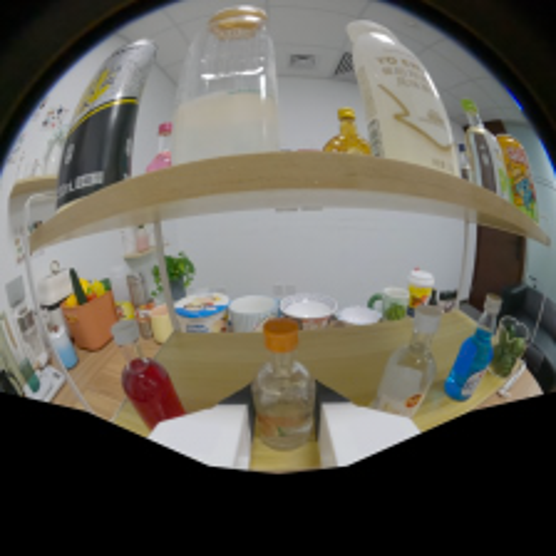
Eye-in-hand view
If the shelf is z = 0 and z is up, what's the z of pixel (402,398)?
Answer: Its height is 43 mm.
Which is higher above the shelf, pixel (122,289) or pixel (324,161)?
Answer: Pixel (324,161) is higher.
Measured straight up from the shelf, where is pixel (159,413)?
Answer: It's 36 mm up.
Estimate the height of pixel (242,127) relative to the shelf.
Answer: Its height is 190 mm.
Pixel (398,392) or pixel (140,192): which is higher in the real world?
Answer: It's pixel (140,192).
